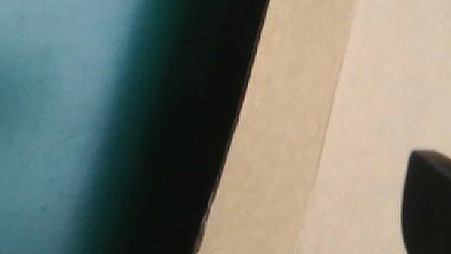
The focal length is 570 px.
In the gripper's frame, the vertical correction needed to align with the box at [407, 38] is 3.2 cm down.
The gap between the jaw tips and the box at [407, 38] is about 22.9 cm.
